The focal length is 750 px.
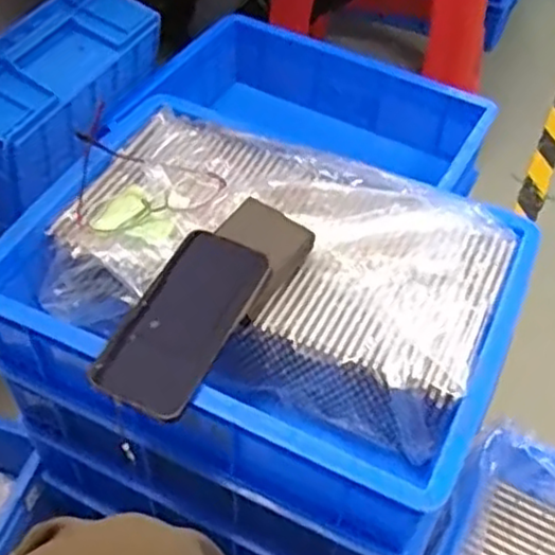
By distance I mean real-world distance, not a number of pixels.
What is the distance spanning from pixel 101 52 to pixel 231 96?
9.90 inches

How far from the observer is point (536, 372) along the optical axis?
1055 mm

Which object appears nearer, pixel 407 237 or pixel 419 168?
pixel 407 237

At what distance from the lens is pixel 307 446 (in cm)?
53.4

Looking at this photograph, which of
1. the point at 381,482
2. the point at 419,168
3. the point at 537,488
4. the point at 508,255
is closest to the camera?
the point at 381,482

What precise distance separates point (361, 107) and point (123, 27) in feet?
1.129

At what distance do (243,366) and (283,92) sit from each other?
0.556 metres

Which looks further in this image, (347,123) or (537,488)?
(347,123)

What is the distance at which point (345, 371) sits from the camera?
23.59 inches

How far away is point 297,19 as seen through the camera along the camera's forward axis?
1.191 metres

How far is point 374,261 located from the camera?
25.77 inches

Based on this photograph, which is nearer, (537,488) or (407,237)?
(407,237)

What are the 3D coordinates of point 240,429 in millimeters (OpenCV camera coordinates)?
(-27, 111, 552)

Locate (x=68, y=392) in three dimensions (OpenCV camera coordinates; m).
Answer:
(-0.178, 0.098, 0.638)

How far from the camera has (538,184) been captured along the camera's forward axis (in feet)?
4.336

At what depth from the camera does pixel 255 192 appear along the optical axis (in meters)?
0.686

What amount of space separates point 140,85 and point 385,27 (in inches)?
29.89

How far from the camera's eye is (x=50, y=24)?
2.863ft

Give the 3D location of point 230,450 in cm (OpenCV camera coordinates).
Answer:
(-3.7, 13.6, 59.3)

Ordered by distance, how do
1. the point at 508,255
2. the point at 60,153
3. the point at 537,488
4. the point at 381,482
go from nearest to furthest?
1. the point at 381,482
2. the point at 508,255
3. the point at 537,488
4. the point at 60,153

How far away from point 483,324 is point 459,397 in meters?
0.074

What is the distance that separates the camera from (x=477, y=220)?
0.661 metres

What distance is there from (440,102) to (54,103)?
497 millimetres
